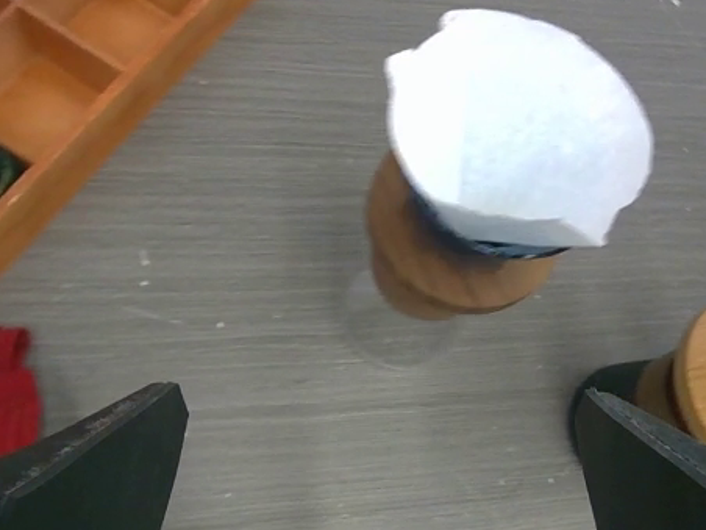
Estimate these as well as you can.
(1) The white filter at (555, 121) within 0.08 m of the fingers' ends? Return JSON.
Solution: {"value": false}
